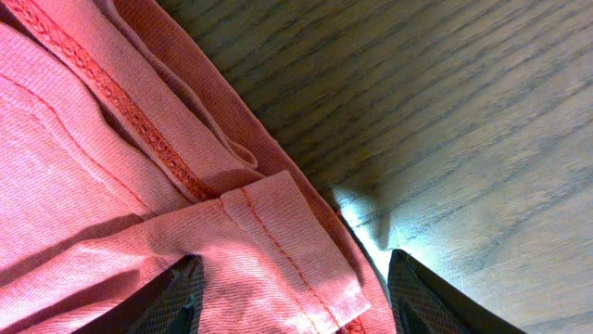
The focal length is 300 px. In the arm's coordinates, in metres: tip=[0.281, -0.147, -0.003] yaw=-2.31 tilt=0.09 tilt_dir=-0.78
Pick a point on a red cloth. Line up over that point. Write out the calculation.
Red cloth: pixel (151, 177)
Where the gripper would land: (293, 276)
Error right in the picture ~ -0.042 m
Error up in the picture ~ 0.032 m
Picture right, in the arm's axes = (cos(yaw), sin(yaw)) = (cos(-2.31), sin(-2.31)) = (-0.674, -0.739)
Picture up, in the arm's axes = (-sin(yaw), cos(yaw)) = (0.739, -0.674)
Move = error right * picture right + error up * picture up = -0.042 * (-0.674, -0.739) + 0.032 * (0.739, -0.674) = (0.052, 0.009) m
New position = tip + move = (0.281, -0.147) + (0.052, 0.009) = (0.333, -0.138) m
Distance to move = sqrt(0.052**2 + 0.009**2) = 0.053 m
Lined up already (within 0.02 m)? 0.053 >= 0.02, so no
